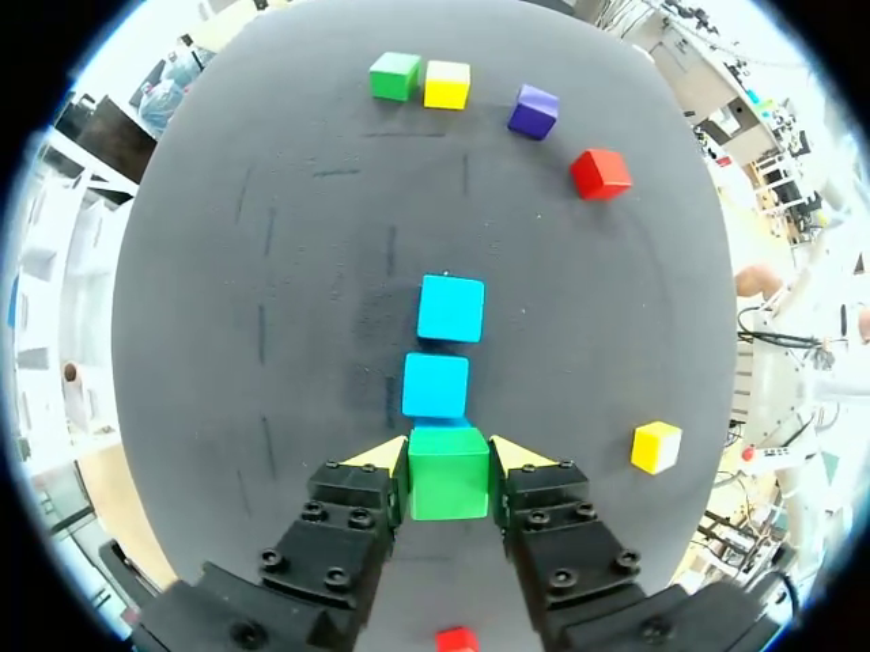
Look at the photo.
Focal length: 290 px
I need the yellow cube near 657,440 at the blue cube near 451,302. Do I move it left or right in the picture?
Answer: left
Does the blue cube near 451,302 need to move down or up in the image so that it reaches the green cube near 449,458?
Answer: down
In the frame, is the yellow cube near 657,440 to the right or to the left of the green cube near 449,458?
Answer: right
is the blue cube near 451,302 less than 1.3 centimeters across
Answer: no
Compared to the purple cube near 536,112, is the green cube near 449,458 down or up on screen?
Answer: down
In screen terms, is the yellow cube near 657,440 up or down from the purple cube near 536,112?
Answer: down
